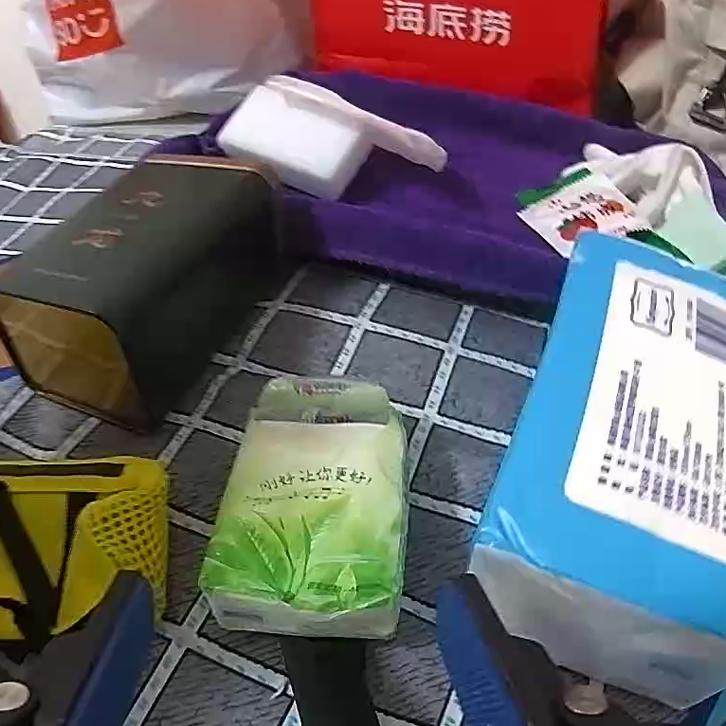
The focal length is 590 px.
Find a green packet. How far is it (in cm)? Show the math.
Location: (308, 544)
Opposite edges: (222, 501), (406, 512)
Apparent size = √((406 - 222)² + (512 - 501)²) = 184 px
Real size ≈ 5.5 cm
Distance from the camera = focal length × real size / apparent size = 590 × 5.5 / 184 = 17.6 cm
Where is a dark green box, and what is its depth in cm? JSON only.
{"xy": [118, 304], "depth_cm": 18.8}
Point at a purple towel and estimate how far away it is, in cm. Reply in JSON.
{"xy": [450, 227], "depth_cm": 24.6}
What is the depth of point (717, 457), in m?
0.135
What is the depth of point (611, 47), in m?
0.341
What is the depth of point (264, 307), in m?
0.272
